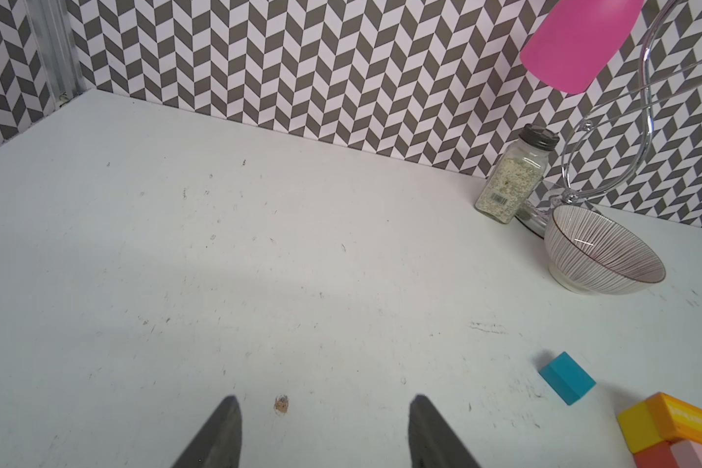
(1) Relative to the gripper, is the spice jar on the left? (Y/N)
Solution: N
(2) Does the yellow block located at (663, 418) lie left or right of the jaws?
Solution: right
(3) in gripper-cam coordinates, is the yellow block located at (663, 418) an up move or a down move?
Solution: down
